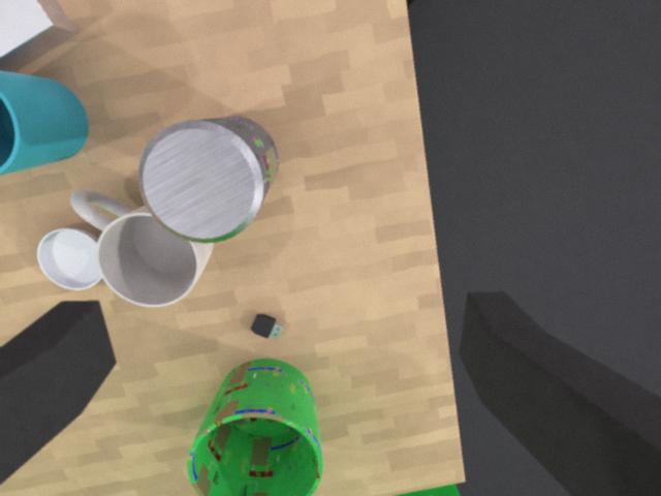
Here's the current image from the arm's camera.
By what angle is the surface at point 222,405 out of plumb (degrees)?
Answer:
5 degrees
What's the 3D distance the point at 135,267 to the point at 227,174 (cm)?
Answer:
17.1 cm
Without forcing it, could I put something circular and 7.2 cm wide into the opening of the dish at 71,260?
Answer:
no
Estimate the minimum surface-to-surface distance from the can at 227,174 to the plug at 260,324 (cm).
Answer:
10.5 cm
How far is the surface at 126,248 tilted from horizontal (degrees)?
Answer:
87 degrees
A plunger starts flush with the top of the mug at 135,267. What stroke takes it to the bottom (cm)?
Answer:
5.5 cm
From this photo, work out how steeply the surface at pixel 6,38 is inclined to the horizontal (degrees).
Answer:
0 degrees
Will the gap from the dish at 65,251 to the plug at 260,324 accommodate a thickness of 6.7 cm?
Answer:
yes
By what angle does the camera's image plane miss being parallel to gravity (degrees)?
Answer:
71 degrees
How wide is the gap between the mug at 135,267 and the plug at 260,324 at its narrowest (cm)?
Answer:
6.5 cm
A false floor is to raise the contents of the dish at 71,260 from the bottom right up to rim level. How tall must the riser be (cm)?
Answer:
0.8 cm
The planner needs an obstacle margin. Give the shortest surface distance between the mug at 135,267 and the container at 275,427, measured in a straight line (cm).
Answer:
9.3 cm
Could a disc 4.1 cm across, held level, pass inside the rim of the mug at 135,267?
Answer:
yes
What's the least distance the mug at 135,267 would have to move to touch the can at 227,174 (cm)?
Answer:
1.9 cm
